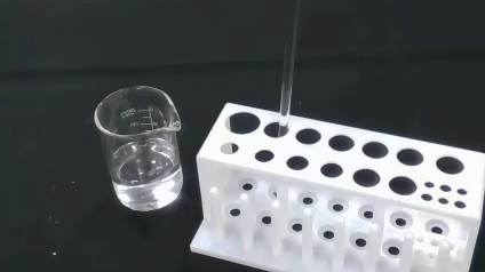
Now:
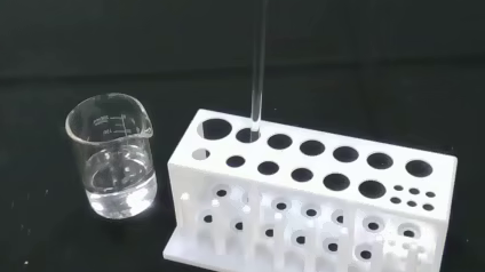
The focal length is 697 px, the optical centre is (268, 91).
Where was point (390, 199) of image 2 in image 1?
[421, 196]
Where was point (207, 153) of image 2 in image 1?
[235, 147]
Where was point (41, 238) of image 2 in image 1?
[68, 229]
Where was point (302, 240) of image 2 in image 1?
[330, 235]
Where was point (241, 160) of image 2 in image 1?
[270, 155]
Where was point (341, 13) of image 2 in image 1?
[364, 6]
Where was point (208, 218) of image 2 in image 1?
[235, 212]
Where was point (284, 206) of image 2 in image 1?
[310, 200]
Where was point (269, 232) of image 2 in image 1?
[296, 226]
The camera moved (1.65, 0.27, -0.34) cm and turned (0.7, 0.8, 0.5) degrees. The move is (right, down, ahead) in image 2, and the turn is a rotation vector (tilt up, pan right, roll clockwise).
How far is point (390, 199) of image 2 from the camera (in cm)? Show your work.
Same point in image 1: (421, 196)
Lens distortion: small
Without the rotation = (421, 196) rotated by (-0.7, -0.8, -0.5) degrees = (412, 203)
Disparity in x = 412 - 390 = 22 px
Pixels from centre = 412 - 268 = 144 px
Depth = (focal length * move right - pixels from centre * move ahead) / disparity = (697 * 1.65 - 144 * (-0.34)) / 22 = (1150.05 - (-48.96)) / 22 = 1199.01 / 22 = 54.5 cm
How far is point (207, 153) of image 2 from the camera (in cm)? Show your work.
Same point in image 1: (235, 147)
Lens distortion: small
Without the rotation = (235, 147) rotated by (-0.7, -0.8, -0.5) degrees = (226, 156)
Disparity in x = 226 - 207 = 19 px
Pixels from centre = 226 - 268 = -42 px
Depth = (focal length * move right - pixels from centre * move ahead) / disparity = (697 * 1.65 - (-42) * (-0.34)) / 19 = (1150.05 - 14.28) / 19 = 1135.77 / 19 = 59.8 cm
